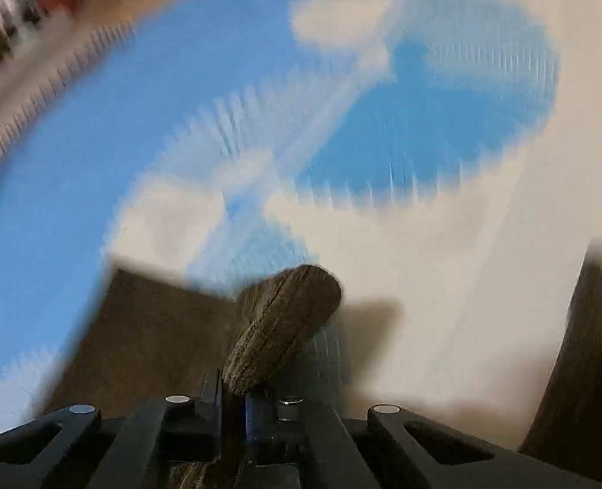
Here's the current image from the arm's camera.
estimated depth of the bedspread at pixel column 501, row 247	19.3 cm
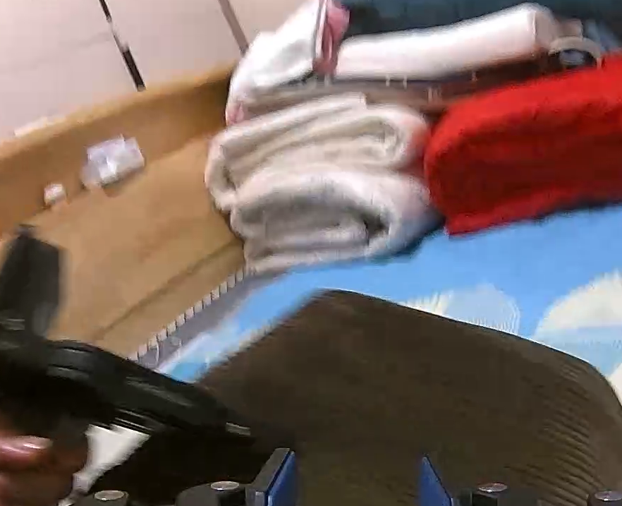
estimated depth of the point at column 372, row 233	112.1 cm
